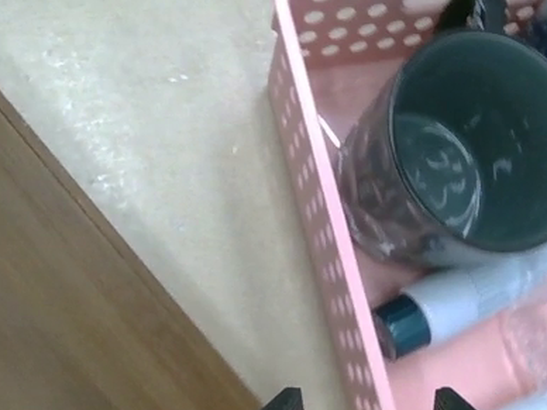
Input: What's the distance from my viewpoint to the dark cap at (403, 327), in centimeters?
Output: Maybe 26.6 cm.
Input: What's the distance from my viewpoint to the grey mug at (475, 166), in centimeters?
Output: Maybe 28.9 cm.
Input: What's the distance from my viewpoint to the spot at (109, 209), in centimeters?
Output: Maybe 29.1 cm.
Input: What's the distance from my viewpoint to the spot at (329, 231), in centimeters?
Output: Maybe 24.8 cm.
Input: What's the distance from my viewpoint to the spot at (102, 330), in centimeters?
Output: Maybe 25.4 cm.
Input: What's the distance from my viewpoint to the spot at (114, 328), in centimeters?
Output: Maybe 25.4 cm.
